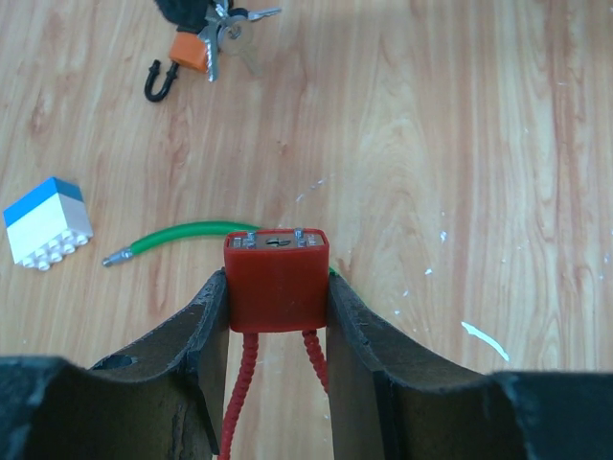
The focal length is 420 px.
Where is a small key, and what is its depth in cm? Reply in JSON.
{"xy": [237, 33], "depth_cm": 36.7}
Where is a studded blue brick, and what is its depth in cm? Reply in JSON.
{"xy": [53, 186], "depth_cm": 37.2}
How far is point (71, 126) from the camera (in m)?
0.427
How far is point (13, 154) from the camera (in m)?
0.447
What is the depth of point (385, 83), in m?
0.322
